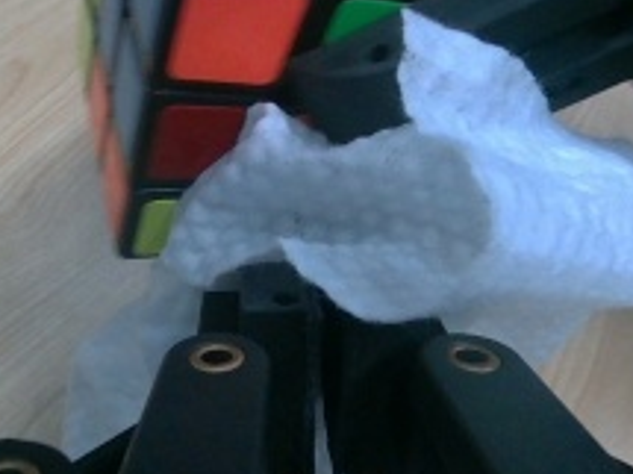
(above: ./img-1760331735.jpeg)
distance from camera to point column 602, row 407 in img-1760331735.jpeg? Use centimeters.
The distance from the camera to point column 602, row 407 in img-1760331735.jpeg is 19.5 centimetres.

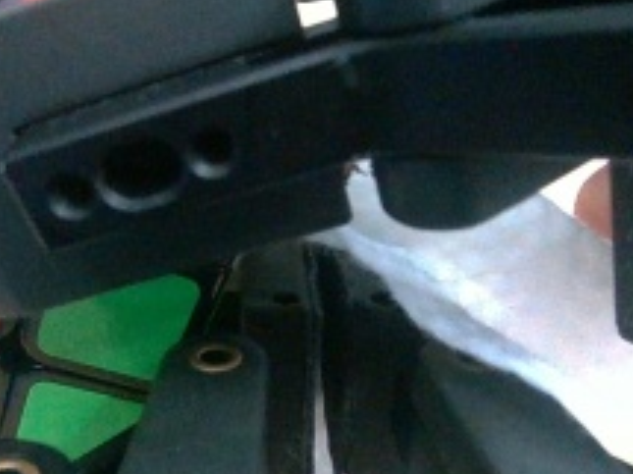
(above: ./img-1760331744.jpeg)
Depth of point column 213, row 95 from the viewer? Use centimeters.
Seen from the camera, point column 213, row 95 lies at a depth of 3.4 centimetres.

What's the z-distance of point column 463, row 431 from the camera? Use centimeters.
Point column 463, row 431 appears at a camera distance of 7.2 centimetres.

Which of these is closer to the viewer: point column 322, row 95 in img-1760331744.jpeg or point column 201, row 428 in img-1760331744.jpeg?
Between point column 322, row 95 in img-1760331744.jpeg and point column 201, row 428 in img-1760331744.jpeg, the lens is nearest to point column 322, row 95 in img-1760331744.jpeg.

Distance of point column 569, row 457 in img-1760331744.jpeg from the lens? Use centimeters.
The picture puts point column 569, row 457 in img-1760331744.jpeg at a depth of 6.8 centimetres.

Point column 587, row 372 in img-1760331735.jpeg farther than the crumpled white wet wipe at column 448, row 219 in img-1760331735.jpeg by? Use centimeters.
Behind the crumpled white wet wipe at column 448, row 219 in img-1760331735.jpeg, at a greater camera distance, sits point column 587, row 372 in img-1760331735.jpeg, by 12.7 centimetres.

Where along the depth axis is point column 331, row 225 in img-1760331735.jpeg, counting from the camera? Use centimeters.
Judging by eye, point column 331, row 225 in img-1760331735.jpeg is 7.7 centimetres from the camera.

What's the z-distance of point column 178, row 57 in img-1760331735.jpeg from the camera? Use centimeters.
In camera coordinates, point column 178, row 57 in img-1760331735.jpeg has a depth of 7.5 centimetres.

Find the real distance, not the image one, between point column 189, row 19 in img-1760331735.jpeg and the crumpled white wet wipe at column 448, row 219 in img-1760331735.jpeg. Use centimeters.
Measured in 3D, the distance from point column 189, row 19 in img-1760331735.jpeg to the crumpled white wet wipe at column 448, row 219 in img-1760331735.jpeg is 3.7 centimetres.

